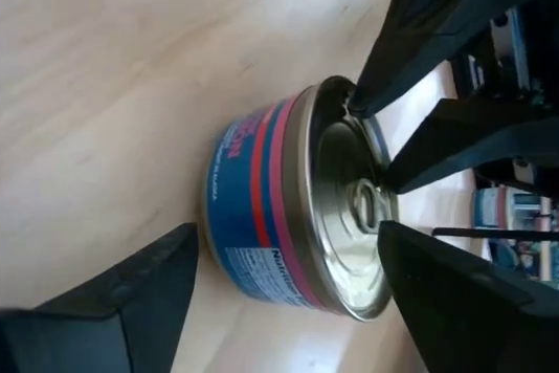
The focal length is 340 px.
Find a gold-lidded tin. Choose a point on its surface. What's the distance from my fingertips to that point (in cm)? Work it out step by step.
Where the fingertips would meet: pixel (285, 241), depth ≈ 10.9 cm
Gold-lidded tin: pixel (297, 203), depth ≈ 10.1 cm
Forward = object depth - fingertip depth = 10.1 - 10.9 = -0.8 cm
Right of the fingertips ≈ 0.3 cm
Down from the fingertips ≈ -1.2 cm
Straight-line distance = √(forward² + right² + down²) = √((-0.8)² + 0.3² + (-1.2)²) = 1.5 cm
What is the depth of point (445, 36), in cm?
12.6
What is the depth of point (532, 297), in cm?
6.0
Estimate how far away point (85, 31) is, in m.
0.105
